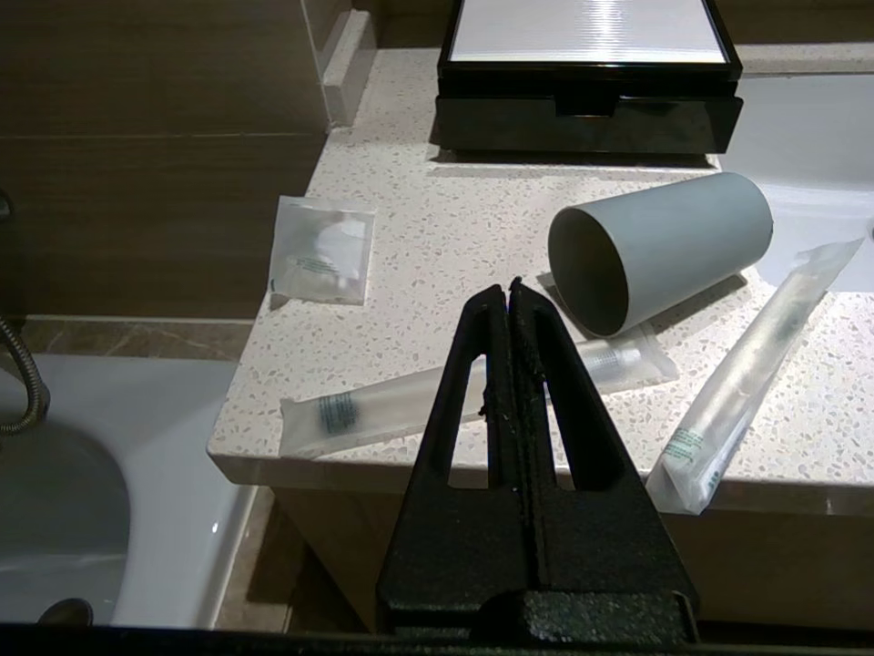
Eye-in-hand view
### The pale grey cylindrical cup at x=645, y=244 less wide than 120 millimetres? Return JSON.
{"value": true}

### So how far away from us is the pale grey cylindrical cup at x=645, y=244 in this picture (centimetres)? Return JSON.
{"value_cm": 30.2}

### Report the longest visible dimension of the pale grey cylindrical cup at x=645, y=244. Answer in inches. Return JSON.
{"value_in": 5.0}

